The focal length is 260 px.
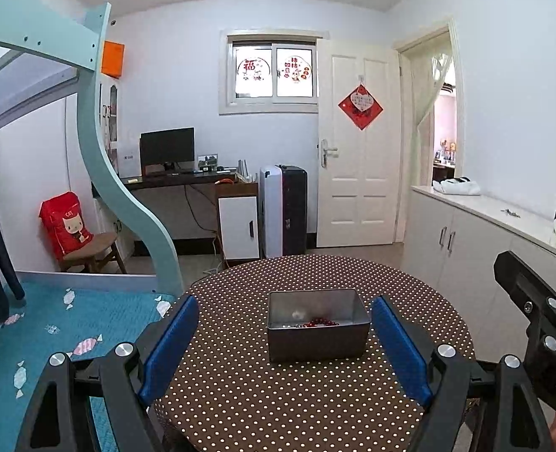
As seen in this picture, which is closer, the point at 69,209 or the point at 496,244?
the point at 496,244

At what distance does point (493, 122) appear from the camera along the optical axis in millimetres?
1066

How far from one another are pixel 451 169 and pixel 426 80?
10.602ft

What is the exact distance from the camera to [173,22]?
1.752 m

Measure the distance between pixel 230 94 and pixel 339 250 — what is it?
1797mm

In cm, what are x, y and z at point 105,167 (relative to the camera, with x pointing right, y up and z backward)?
(-63.1, 21.4, -77.5)

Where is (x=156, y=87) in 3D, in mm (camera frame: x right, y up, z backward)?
(-1124, 1267, -1942)

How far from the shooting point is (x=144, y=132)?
2.047 meters

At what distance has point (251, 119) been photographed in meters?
2.168

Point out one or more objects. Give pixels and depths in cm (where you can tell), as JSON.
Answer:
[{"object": "table", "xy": [306, 421], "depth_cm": 23.9}, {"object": "doorway", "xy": [439, 126]}, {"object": "window", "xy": [272, 72]}]

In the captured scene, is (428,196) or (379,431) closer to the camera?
(379,431)

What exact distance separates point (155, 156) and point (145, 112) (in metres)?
0.452

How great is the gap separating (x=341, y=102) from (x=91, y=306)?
2.326 meters

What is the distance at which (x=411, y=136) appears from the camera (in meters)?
2.208

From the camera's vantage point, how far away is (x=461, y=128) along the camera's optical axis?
138.2 cm

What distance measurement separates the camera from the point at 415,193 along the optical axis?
134.3 centimetres

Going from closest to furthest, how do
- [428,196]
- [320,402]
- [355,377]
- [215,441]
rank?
[215,441], [320,402], [355,377], [428,196]

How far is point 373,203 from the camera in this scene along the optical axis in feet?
7.842
